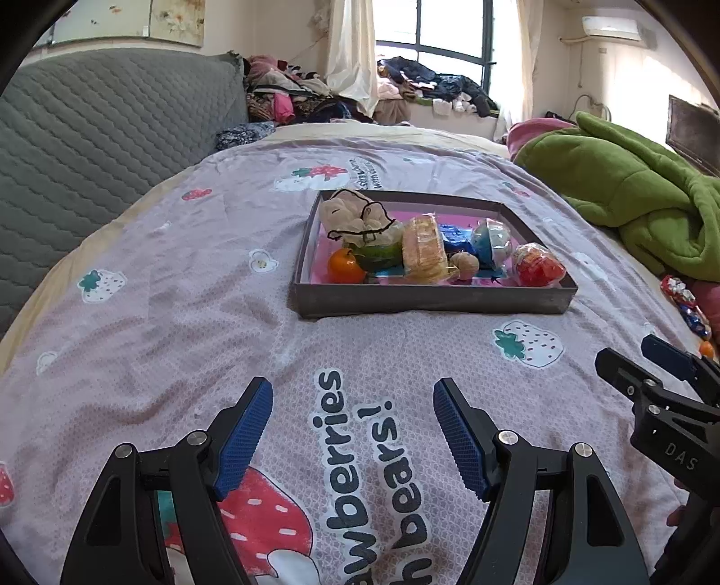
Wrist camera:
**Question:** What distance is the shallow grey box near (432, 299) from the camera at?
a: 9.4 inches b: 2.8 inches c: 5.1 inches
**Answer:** a

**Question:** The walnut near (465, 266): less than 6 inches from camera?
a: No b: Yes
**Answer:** a

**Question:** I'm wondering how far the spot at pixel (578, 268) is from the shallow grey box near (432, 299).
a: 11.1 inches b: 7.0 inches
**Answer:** a

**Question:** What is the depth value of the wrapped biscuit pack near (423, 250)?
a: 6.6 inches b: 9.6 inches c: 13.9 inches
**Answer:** b

